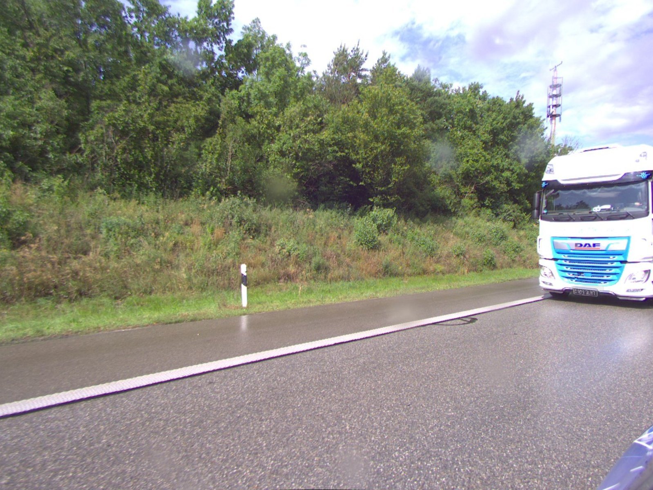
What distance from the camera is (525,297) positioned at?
10.7 meters

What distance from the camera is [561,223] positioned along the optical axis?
1055 cm

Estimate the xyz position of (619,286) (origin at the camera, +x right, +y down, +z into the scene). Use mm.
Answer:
(6882, 943, 9607)

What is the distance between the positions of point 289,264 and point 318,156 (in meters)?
7.46

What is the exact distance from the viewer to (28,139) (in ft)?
49.2

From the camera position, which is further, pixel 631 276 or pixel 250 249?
pixel 250 249

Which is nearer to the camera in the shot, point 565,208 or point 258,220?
point 565,208

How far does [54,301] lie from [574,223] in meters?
12.5

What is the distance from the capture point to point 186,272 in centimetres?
1127

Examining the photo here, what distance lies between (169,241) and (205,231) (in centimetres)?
207

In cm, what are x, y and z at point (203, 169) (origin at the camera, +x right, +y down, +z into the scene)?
(-522, -307, 1706)

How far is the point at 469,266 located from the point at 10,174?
19.1 m

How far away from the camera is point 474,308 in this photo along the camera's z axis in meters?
8.99

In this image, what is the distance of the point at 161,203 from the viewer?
45.8 feet

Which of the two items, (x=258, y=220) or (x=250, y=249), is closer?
(x=250, y=249)

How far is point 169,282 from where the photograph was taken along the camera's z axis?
1073 centimetres

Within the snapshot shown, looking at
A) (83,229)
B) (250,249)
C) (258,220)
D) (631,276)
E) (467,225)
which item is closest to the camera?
(631,276)

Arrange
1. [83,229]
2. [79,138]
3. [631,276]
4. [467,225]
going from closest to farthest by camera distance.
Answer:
[631,276], [83,229], [79,138], [467,225]

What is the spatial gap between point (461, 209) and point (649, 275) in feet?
59.7

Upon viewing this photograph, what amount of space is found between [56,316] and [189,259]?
4084 millimetres

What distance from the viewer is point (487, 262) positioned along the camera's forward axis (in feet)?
72.2

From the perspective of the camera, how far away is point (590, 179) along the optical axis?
994 centimetres

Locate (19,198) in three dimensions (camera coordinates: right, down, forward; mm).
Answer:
(-8871, -1297, 11588)
